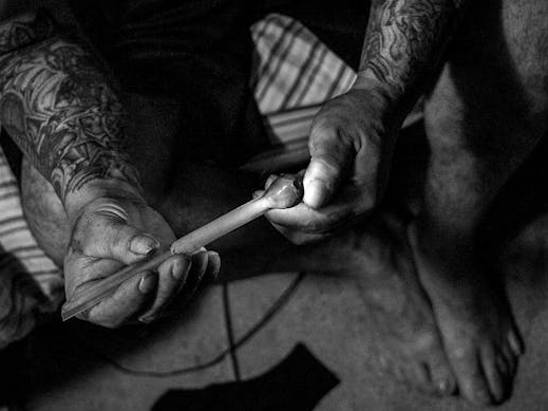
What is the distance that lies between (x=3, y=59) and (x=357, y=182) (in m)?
0.49

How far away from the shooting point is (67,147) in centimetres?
65

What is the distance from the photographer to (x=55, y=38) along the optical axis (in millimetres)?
743

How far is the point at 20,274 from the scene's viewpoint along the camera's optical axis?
83 centimetres

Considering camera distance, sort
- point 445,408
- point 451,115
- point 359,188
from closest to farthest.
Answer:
point 359,188, point 451,115, point 445,408

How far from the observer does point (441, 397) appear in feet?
2.84

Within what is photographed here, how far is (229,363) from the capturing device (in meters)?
0.97

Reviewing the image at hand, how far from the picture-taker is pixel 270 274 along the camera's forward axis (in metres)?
1.02

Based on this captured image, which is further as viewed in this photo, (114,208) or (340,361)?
(340,361)

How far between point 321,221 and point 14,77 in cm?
45

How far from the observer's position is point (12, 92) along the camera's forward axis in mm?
714

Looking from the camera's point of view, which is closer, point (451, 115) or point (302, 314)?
point (451, 115)

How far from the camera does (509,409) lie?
83 cm

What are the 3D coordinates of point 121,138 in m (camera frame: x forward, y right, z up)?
(0.66, -0.17, 0.07)

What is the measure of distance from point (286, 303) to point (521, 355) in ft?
1.22

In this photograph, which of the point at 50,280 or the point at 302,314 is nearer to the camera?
the point at 50,280

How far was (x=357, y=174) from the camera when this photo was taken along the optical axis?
1.69ft

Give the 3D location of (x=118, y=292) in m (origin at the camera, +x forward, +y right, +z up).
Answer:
(0.46, -0.12, -0.07)

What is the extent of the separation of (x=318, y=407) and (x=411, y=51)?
1.79ft

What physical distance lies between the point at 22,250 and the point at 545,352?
29.8 inches

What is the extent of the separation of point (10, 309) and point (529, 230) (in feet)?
2.57

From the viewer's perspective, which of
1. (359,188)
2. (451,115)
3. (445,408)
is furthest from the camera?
(445,408)

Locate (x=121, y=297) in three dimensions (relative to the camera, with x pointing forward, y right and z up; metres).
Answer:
(0.46, -0.12, -0.07)
